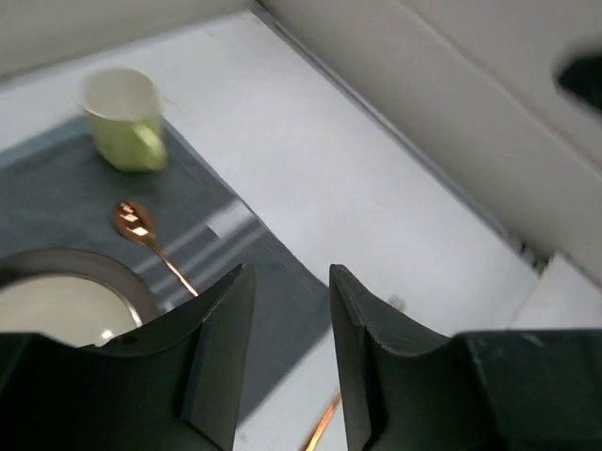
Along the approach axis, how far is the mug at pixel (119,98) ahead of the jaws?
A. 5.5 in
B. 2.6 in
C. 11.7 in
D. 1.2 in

C. 11.7 in

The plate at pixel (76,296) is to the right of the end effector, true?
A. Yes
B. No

B. No

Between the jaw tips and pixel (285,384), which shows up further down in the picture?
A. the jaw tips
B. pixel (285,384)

B. pixel (285,384)

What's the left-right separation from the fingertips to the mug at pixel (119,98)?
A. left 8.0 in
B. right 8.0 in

A. left 8.0 in

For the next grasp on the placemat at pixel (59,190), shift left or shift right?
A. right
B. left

B. left

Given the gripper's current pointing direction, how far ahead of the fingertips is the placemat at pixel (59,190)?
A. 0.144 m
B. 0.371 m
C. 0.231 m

C. 0.231 m

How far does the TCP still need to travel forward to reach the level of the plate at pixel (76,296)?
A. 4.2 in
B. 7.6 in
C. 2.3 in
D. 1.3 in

A. 4.2 in

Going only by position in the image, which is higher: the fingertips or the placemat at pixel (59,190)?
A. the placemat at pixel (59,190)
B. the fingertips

A. the placemat at pixel (59,190)

